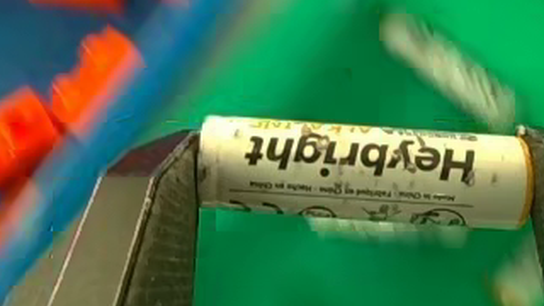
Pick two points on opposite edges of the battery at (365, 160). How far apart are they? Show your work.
True span ~ 1.3 cm
Edges: (362, 220), (368, 127)
Apparent span = sqrt((368 - 362)**2 + (220 - 127)**2) = 93 px
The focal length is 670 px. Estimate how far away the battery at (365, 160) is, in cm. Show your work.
Distance = focal length * true span / apparent span = 670 * 1.3 / 93 = 9.4 cm
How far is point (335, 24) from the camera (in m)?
0.201
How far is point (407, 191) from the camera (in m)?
0.096
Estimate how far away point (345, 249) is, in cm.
19.5
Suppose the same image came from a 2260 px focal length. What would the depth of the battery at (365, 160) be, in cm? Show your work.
Distance = focal length * true span / apparent span = 2260 * 1.3 / 93 = 31.6 cm
